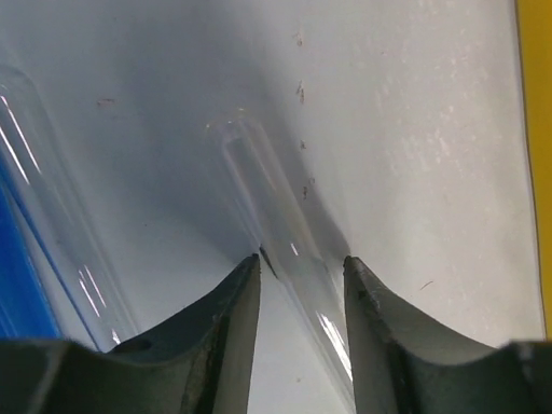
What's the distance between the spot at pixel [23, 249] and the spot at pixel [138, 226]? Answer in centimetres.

4 centimetres or so.

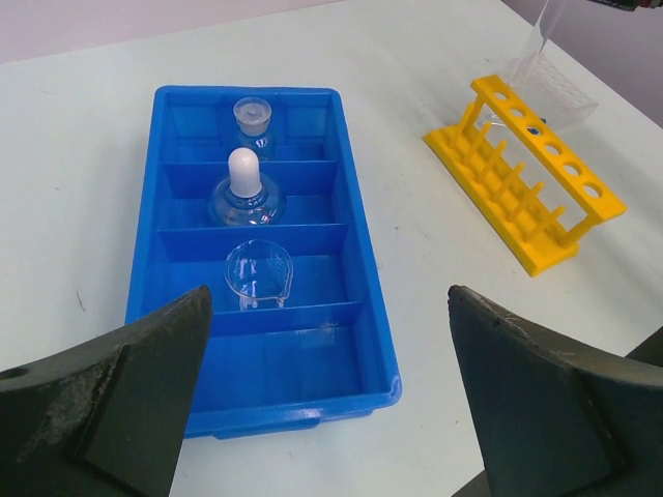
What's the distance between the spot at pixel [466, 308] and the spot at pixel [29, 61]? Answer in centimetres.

65 centimetres or so.

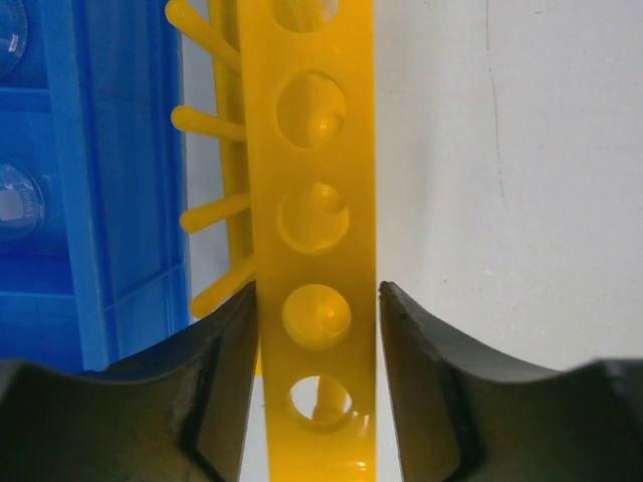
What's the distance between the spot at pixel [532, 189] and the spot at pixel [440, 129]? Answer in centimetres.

6 centimetres or so.

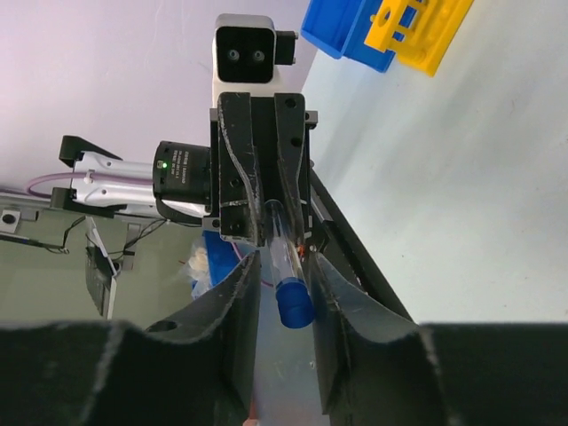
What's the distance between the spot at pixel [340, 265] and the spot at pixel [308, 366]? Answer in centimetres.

19 centimetres or so.

